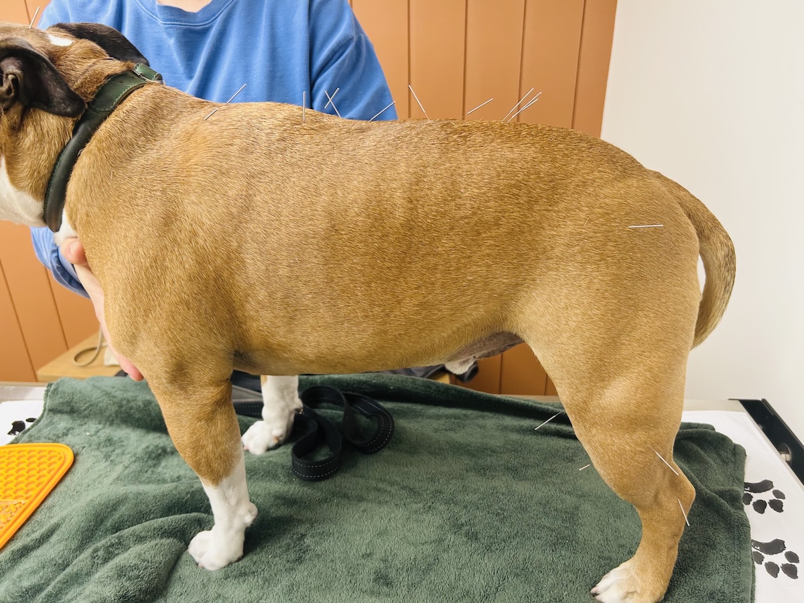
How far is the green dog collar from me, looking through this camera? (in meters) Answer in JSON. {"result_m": 0.564}
